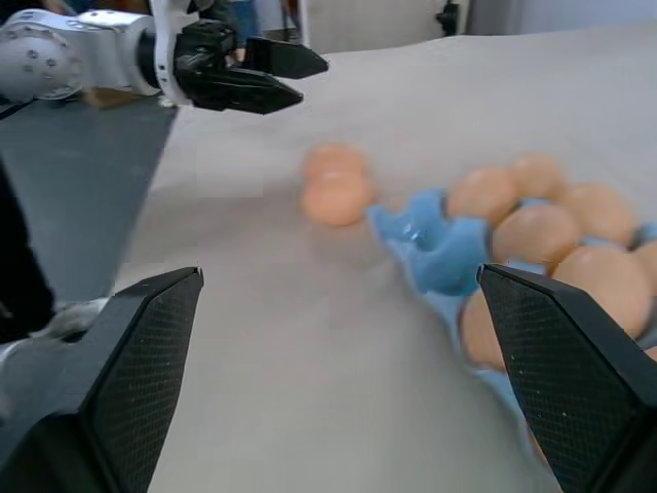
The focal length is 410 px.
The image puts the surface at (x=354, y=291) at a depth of 250 millimeters.
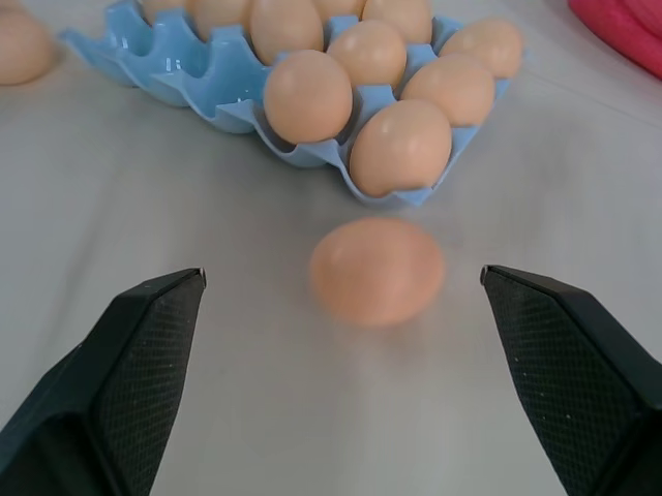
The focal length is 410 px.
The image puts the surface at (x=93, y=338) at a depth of 65 millimeters.
